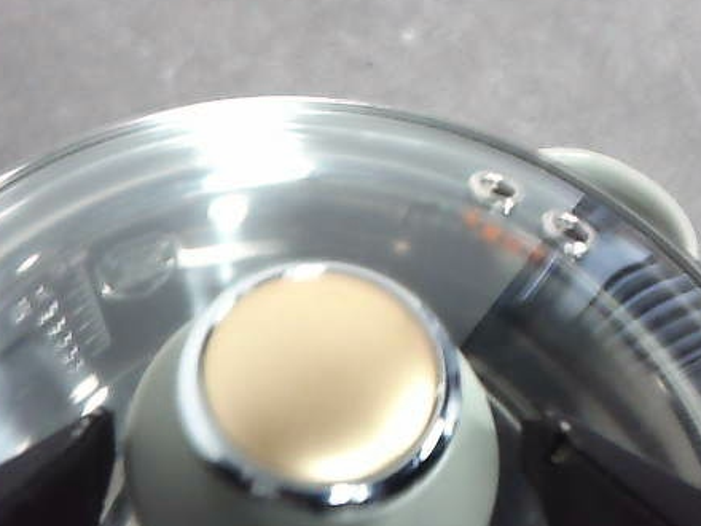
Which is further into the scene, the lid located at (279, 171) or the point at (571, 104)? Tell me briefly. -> The point at (571, 104) is farther.
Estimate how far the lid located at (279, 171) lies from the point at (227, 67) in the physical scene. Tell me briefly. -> Roughly 0.238 m in a straight line.
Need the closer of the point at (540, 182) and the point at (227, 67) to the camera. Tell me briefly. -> That would be the point at (540, 182).
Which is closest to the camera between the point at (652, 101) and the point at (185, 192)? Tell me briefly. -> The point at (185, 192) is nearer.
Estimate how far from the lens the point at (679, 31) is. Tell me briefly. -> Roughly 0.490 m.
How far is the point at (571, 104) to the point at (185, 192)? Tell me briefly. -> Straight line: 0.297 m.
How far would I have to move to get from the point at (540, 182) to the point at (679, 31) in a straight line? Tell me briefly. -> 0.333 m or so.
